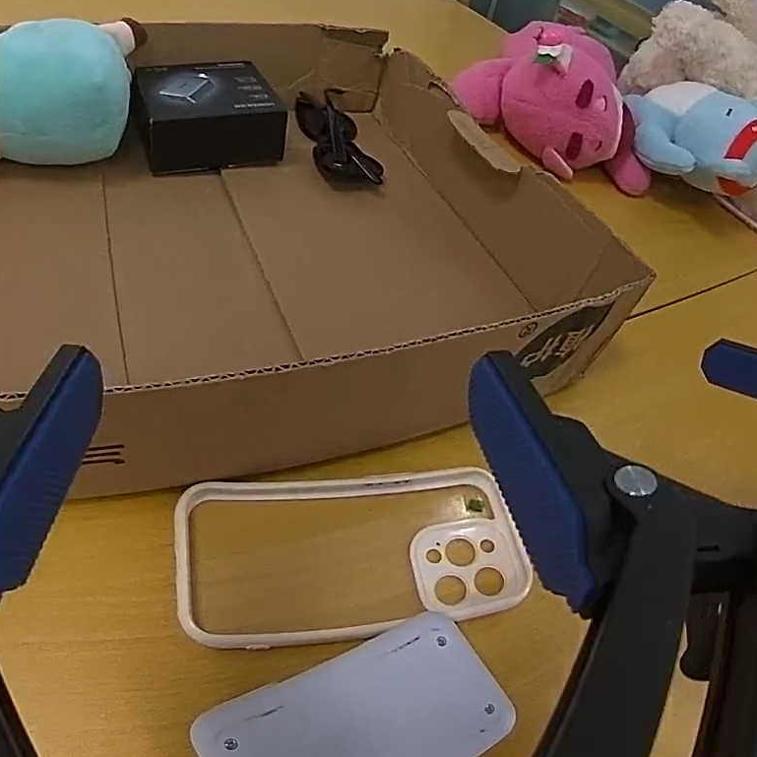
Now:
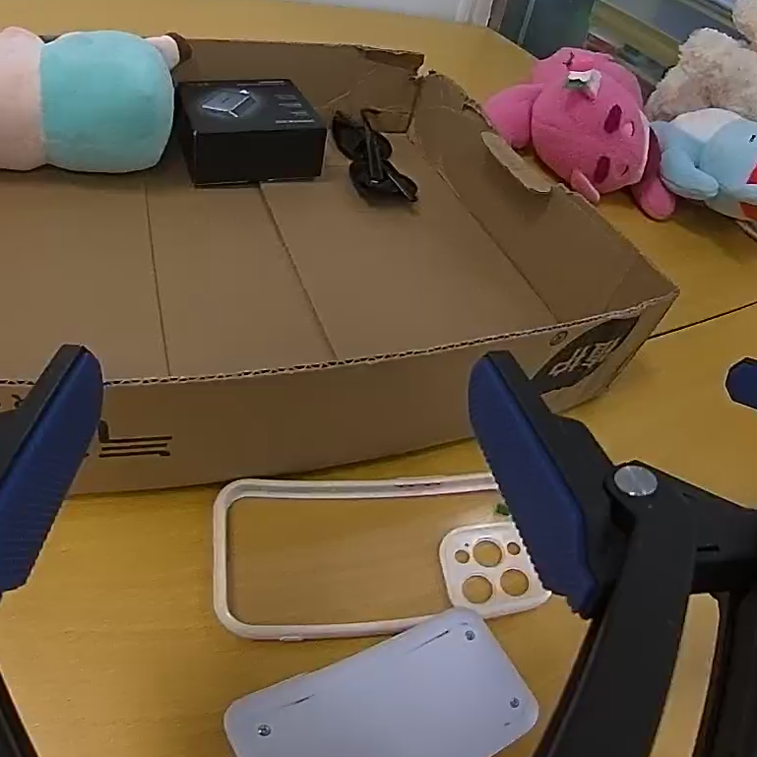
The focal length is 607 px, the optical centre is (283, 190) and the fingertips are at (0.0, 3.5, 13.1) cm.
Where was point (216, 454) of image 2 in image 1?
[174, 458]
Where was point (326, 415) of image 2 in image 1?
[285, 418]
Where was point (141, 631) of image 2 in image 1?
[103, 641]
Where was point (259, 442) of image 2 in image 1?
[220, 444]
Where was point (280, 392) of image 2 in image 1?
[242, 393]
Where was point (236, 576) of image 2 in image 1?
[199, 582]
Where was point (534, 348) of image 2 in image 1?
[506, 340]
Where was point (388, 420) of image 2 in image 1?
[352, 420]
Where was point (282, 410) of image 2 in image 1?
[244, 411]
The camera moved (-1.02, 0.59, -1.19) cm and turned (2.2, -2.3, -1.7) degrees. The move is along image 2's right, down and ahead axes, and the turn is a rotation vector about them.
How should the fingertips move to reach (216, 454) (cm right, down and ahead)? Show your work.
Same point in image 1: (174, 458)
Lens distortion: too large to triangulate
Depth ~ 22.4 cm
Right of the camera ~ -2.7 cm
Down from the camera ~ 10.5 cm
From the fingertips = (right, down, depth) - fingertips = (-2.7, 10.5, 22.4) - (0.0, 3.5, 13.1) = (-2.7, 7.0, 9.3) cm
Between the fingers? no
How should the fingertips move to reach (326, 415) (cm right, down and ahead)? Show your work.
Same point in image 1: (285, 418)
Lens distortion: small
With the camera's turn undone = (285, 418) rotated by (-2.2, 2.3, 1.7) degrees = (302, 445)
Shift in y = 445 - 415 = 30 px
Pixels from centre = 445 - 190 = 255 px
Depth = (focal length * move down - pixels from centre * move ahead) / shift = (607 * 0.59 - 255 * (-1.19)) / 30 = (358.13 - (-303.45)) / 30 = 661.58 / 30 = 22.1 cm
Right of the camera ~ 1.6 cm
Down from the camera ~ 8.6 cm
From the fingertips = (right, down, depth) - fingertips = (1.6, 8.6, 22.1) - (0.0, 3.5, 13.1) = (1.6, 5.1, 9.0) cm
Between the fingers? no
